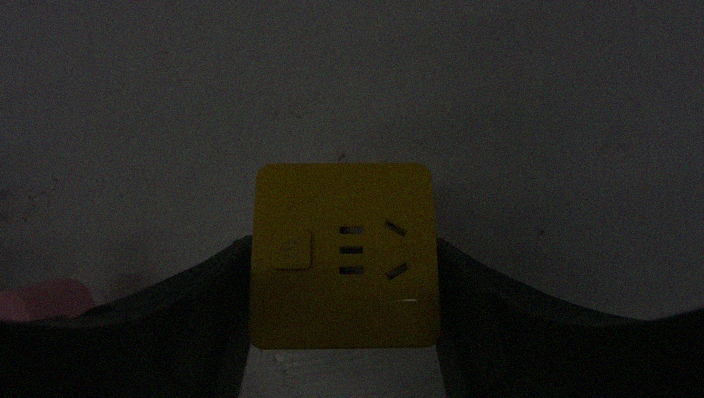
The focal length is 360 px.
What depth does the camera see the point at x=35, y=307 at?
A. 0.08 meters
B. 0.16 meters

B. 0.16 meters

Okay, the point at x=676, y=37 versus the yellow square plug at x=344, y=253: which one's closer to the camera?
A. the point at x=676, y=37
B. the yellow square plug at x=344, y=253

B. the yellow square plug at x=344, y=253

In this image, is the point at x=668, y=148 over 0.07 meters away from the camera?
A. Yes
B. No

A. Yes

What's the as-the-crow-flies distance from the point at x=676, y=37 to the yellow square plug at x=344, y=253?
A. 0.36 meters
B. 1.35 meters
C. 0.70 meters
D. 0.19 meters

D. 0.19 meters

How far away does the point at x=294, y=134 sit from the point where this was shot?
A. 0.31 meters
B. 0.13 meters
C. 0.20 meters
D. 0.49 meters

C. 0.20 meters

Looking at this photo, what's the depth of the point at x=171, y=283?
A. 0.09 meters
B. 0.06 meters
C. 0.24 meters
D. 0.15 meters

A. 0.09 meters

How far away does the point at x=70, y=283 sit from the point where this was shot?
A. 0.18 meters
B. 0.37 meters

A. 0.18 meters

